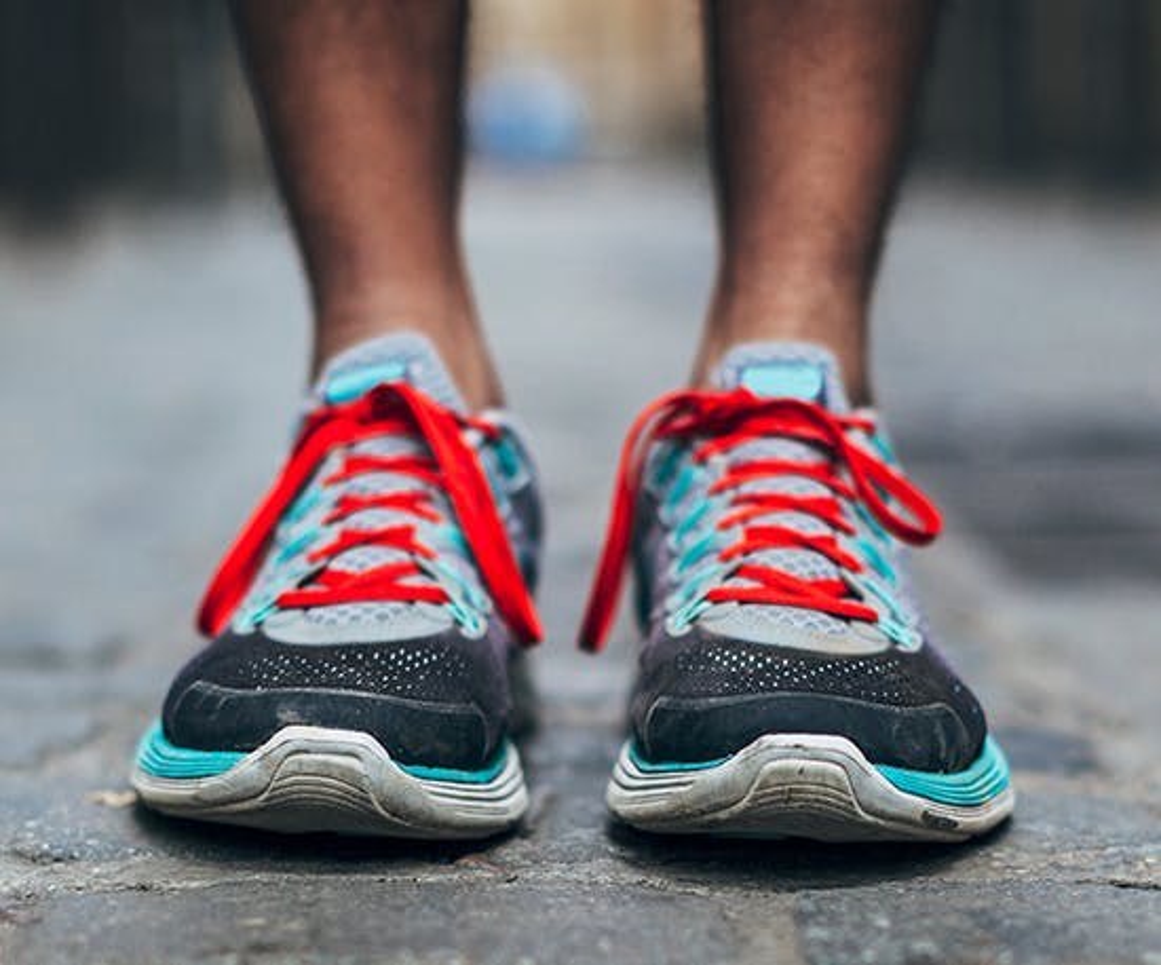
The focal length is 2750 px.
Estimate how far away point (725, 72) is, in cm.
88.9
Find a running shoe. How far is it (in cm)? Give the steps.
Location: (366, 621)
Opposite edges: (294, 828), (446, 372)
Apparent span = sqrt((446 - 294)^2 + (828 - 372)^2) = 481 px
Actual span: about 13.8 cm
Depth = focal length * actual span / apparent span = 2750 * 13.8 / 481 = 78.9 cm
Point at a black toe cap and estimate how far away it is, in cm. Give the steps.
Location: (801, 697)
Opposite edges: (636, 689), (982, 714)
Apparent span = sqrt((982 - 636)^2 + (714 - 689)^2) = 347 px
Actual span: about 9.6 cm
Depth = focal length * actual span / apparent span = 2750 * 9.6 / 347 = 76.1 cm
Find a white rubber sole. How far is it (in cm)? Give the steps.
Location: (792, 795)
Opposite edges: (611, 786), (1012, 807)
Apparent span = sqrt((1012 - 611)^2 + (807 - 786)^2) = 402 px
Actual span: about 10.8 cm
Depth = focal length * actual span / apparent span = 2750 * 10.8 / 402 = 73.9 cm
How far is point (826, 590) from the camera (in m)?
0.798
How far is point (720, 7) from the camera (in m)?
0.882
